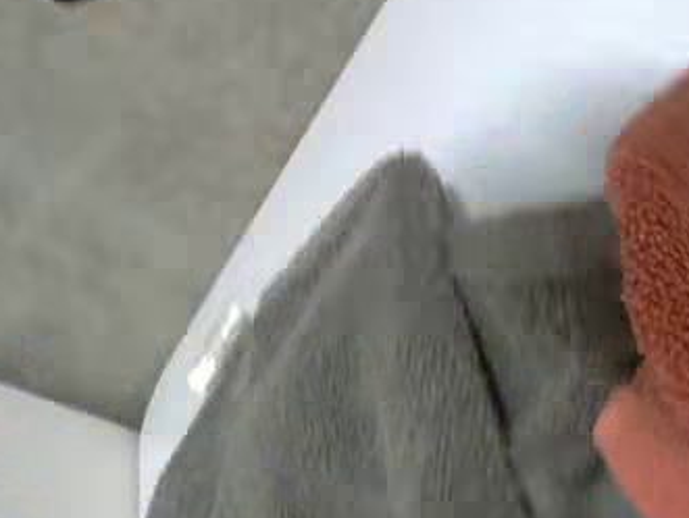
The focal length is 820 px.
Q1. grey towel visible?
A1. Yes

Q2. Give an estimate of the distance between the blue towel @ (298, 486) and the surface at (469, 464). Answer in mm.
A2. This photo doesn't show any blue towel.

